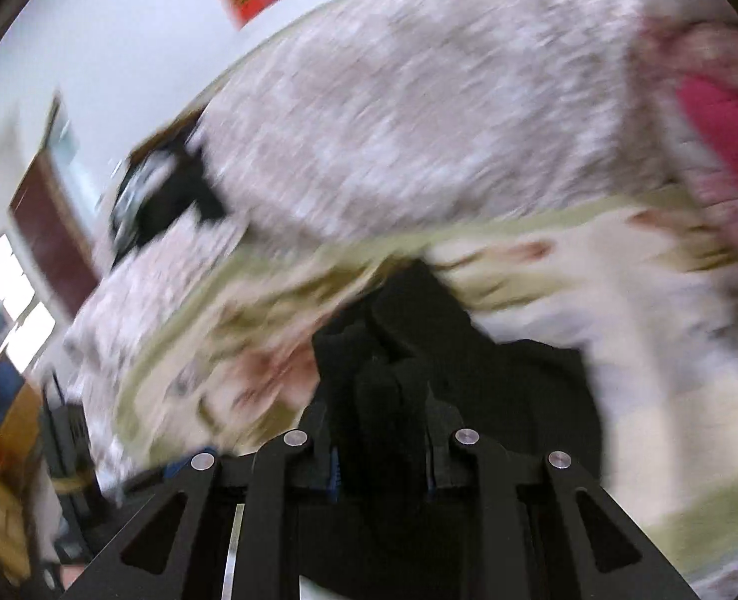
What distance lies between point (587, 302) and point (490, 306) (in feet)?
0.332

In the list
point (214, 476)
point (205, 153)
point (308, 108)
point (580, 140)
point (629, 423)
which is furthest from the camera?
point (205, 153)

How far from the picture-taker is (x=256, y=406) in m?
0.318

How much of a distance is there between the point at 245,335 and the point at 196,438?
16.9cm

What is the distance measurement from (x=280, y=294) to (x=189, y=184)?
0.399m

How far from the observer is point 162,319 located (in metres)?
0.469

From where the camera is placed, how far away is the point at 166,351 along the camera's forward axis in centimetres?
43.5

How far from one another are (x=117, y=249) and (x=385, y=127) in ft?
2.418

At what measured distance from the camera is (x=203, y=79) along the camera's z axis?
75.2 centimetres

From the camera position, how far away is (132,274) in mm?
478

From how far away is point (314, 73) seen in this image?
0.452 metres

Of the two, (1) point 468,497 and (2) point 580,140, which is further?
(2) point 580,140

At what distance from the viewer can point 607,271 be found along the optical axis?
0.254 metres

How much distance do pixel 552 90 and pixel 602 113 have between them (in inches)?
3.46

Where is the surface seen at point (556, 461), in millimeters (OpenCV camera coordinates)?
(50, 43, 62)

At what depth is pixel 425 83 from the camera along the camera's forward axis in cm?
39.6

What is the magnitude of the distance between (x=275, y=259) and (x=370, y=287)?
31.6 centimetres

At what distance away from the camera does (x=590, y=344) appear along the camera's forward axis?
0.673 ft

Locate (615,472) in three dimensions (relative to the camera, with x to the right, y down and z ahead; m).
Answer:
(0.150, 0.106, 0.119)

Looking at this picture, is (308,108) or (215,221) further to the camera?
(215,221)

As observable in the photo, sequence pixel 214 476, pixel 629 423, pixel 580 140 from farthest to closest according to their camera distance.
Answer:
pixel 580 140 → pixel 629 423 → pixel 214 476

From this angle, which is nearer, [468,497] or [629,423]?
[468,497]

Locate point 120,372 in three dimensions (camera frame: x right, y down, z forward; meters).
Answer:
(-0.440, 0.127, 0.399)
